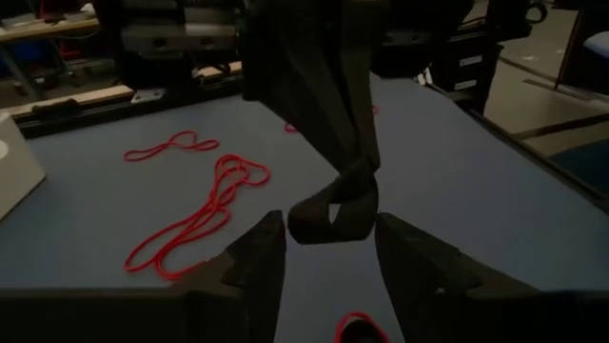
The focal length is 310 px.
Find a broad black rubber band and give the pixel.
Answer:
(331, 214)

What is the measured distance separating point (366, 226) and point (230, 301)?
0.068 meters

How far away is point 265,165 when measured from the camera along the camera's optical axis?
13.60 inches

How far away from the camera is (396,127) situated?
0.373 meters

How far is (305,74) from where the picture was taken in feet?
0.431

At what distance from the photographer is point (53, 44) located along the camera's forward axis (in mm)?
3135

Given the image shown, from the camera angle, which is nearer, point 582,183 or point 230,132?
point 582,183

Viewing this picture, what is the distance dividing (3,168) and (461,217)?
46.1 cm

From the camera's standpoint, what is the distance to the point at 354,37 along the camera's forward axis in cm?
14.1

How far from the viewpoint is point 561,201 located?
251 millimetres

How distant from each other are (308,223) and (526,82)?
267.7 centimetres

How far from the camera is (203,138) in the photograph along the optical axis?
41.2 centimetres

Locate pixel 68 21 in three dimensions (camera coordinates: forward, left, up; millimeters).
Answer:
(2224, 1742, 1114)

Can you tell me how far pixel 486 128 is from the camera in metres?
0.349

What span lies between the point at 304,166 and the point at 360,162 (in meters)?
0.216

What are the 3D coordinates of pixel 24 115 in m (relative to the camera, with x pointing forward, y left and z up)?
(0.510, 0.472, 0.098)

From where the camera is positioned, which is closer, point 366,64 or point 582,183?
point 366,64
